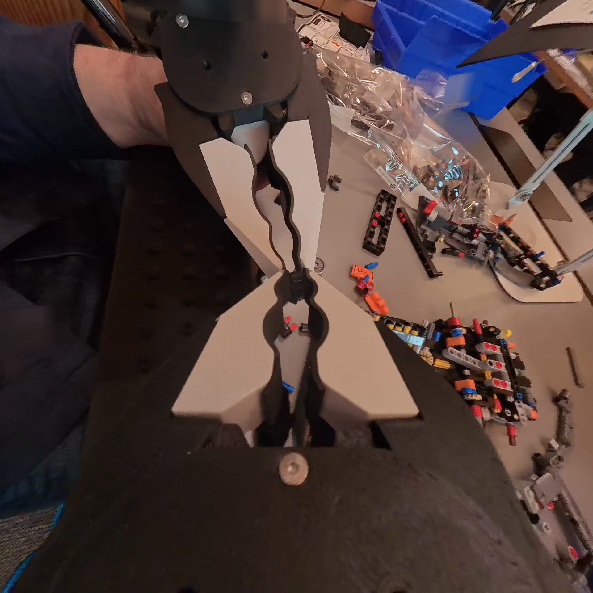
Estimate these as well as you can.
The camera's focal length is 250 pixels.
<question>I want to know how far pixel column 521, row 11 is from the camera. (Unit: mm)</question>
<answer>Roughly 1549 mm from the viewpoint.</answer>
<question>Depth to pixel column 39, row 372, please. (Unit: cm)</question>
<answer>22 cm from the camera.</answer>
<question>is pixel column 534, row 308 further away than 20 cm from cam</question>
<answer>yep</answer>
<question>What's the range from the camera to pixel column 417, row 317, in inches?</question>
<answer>10 in from the camera.</answer>
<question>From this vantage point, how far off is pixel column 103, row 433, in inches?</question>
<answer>Roughly 5 in.</answer>
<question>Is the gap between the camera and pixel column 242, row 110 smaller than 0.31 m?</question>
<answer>yep</answer>
